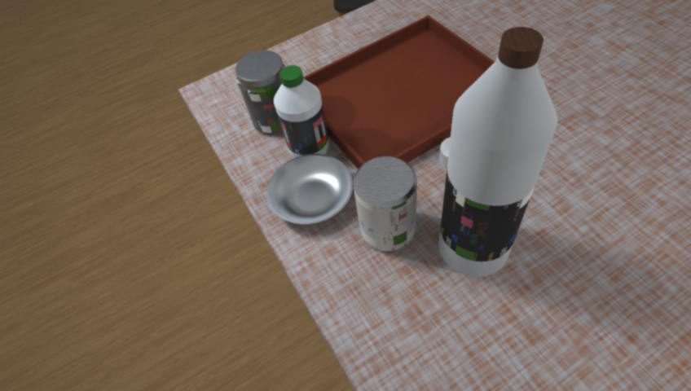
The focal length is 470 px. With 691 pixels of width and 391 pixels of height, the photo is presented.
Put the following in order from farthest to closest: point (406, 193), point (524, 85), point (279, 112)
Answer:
1. point (279, 112)
2. point (406, 193)
3. point (524, 85)

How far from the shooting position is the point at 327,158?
2.226 feet

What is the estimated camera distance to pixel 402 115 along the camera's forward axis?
74.2 centimetres

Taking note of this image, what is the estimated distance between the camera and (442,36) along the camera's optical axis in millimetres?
840

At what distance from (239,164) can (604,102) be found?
1.872ft

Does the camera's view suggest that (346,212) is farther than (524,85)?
Yes

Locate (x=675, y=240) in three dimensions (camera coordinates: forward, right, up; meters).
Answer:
(0.572, 0.405, -0.056)

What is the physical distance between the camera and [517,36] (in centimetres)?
34.9

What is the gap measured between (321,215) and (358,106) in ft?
0.721

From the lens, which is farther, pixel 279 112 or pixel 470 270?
pixel 279 112

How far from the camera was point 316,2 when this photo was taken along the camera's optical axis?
2.534 m

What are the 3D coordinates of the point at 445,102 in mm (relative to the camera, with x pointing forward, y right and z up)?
(749, 161, 150)

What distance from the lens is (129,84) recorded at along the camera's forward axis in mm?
2289

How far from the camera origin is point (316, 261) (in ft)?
1.993

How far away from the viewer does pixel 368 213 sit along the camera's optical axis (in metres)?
0.540

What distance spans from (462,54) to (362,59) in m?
0.175

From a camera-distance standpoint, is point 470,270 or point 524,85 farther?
point 470,270

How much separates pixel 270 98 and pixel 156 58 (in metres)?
1.994

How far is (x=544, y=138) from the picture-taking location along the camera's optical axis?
385 mm

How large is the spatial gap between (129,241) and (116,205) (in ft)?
0.651

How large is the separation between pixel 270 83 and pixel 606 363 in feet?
1.787

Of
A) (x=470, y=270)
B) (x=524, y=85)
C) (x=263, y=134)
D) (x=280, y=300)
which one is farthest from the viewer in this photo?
(x=280, y=300)

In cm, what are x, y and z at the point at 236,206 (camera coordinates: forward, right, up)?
(177.9, -41.6, -4.2)
